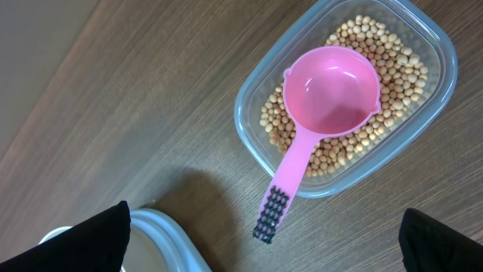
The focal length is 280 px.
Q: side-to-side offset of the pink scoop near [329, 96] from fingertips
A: Right by 53 mm.
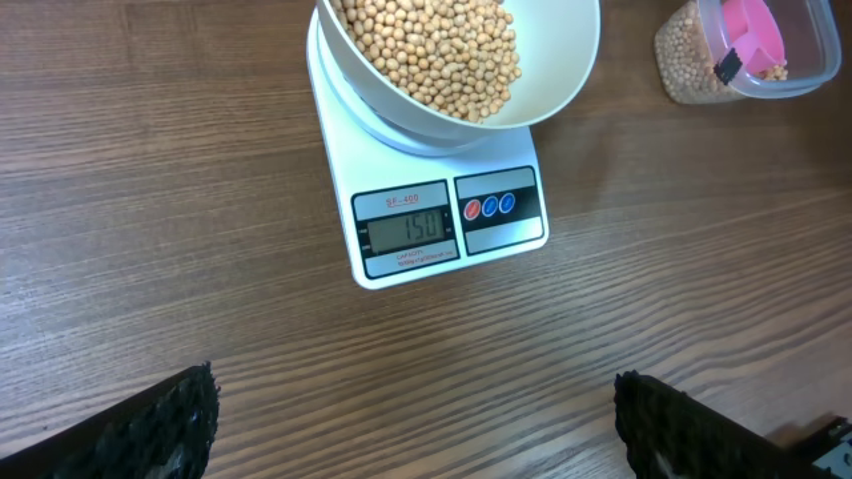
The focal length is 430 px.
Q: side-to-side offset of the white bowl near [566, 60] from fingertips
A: Right by 85 mm.
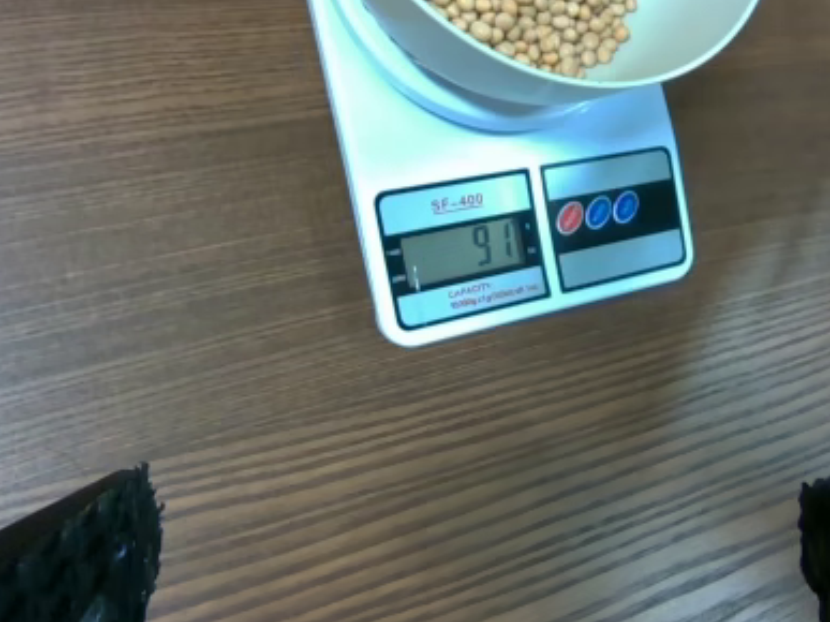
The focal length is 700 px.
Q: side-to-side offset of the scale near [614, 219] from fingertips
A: Right by 52 mm.
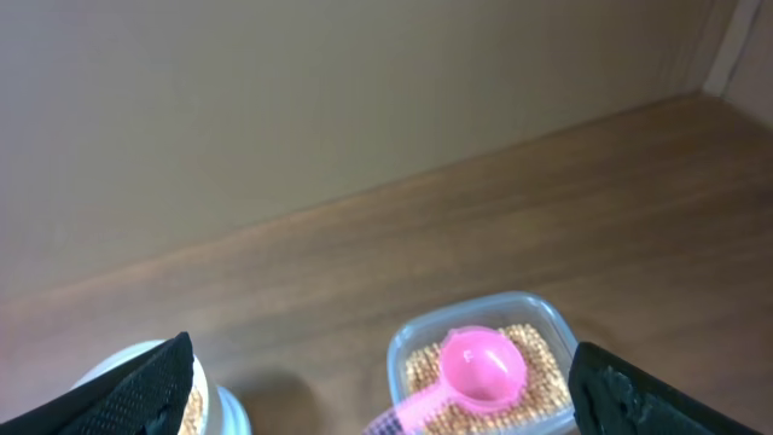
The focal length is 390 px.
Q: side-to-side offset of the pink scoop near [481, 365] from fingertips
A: Right by 89 mm.
